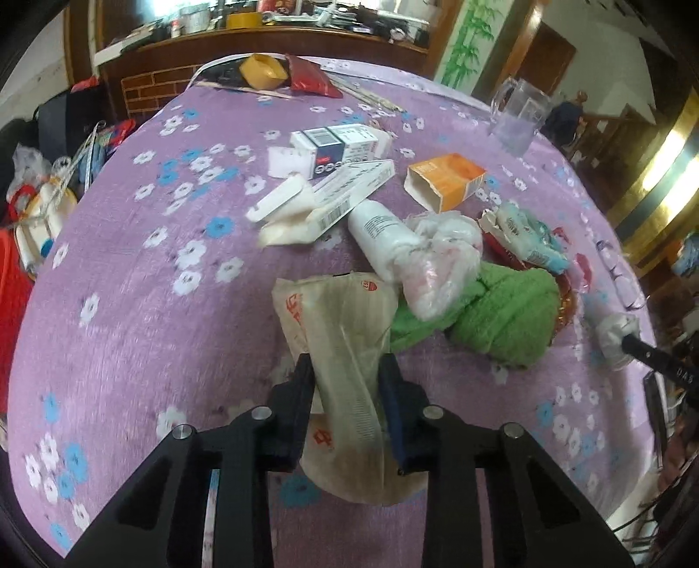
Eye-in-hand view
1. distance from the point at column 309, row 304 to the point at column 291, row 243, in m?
About 0.067 m
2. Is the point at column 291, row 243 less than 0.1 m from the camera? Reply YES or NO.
NO
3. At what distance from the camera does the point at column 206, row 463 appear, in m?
About 0.063 m
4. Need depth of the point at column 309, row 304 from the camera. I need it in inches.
About 4.9 in
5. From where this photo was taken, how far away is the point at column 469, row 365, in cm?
About 16.6 cm
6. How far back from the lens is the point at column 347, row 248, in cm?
About 19.4 cm
